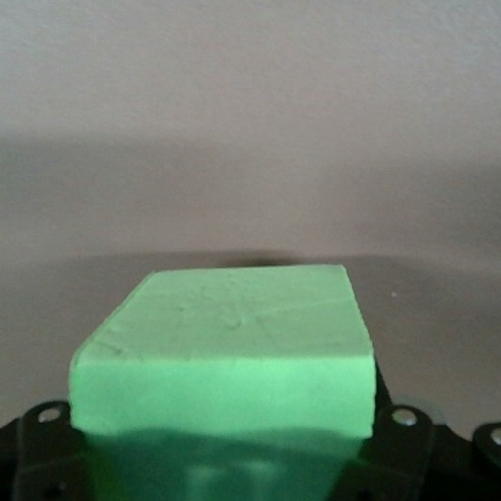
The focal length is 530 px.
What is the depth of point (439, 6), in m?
0.173
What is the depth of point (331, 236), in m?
0.190
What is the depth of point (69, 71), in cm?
18.0
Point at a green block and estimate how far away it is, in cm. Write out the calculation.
Pixel: (225, 385)
Edge pixels: (71, 383), (374, 383)
Size in pixels = 374 - 71 = 303 px
Actual size ~ 5.9 cm
Distance = focal length * actual size / size in pixels = 530 * 5.9 / 303 = 10.3 cm
